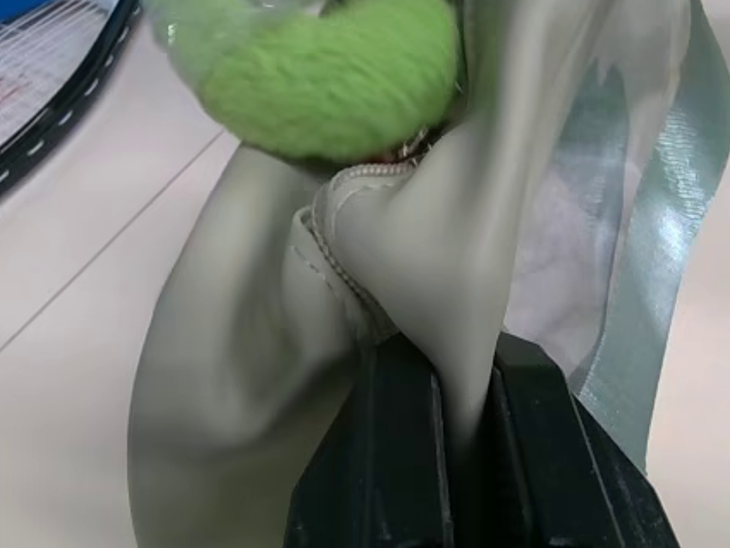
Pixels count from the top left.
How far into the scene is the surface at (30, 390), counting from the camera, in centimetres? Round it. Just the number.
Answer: 28
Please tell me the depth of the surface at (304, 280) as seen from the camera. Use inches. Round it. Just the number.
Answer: 4
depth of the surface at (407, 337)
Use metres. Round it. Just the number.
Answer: 0.08
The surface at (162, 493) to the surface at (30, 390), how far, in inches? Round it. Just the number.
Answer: 8
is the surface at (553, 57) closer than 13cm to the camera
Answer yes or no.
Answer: Yes
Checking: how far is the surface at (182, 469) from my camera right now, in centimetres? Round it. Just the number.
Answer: 9
